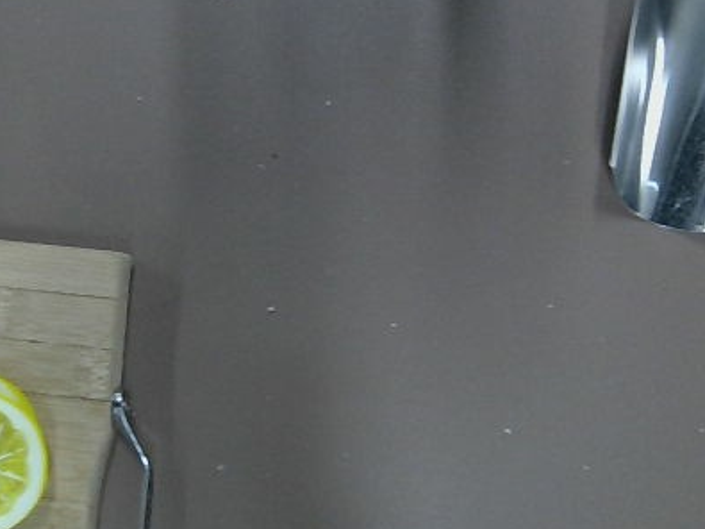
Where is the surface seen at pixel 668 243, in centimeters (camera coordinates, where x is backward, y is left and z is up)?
(-36.6, -13.9, 0.9)

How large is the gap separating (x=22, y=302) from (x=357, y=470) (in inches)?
6.50

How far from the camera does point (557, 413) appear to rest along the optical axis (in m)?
0.365

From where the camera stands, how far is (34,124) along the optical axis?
0.378 m

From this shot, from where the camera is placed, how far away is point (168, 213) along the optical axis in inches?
14.74

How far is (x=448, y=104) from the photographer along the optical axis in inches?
14.64

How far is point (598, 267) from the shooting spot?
1.204 feet

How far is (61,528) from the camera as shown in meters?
0.353

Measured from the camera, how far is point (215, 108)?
0.375 metres

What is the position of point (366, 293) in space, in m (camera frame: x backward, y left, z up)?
(-0.370, -0.006, -0.013)

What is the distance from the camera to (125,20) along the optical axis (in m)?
0.378

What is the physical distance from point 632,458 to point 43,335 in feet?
0.865

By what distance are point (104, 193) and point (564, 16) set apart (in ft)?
0.726

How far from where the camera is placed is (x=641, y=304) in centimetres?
36.6

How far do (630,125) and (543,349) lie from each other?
102mm

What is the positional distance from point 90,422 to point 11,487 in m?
0.040

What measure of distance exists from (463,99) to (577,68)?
5.2 centimetres

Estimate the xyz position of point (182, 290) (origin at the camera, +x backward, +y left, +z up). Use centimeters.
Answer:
(-37.3, 7.7, -1.2)
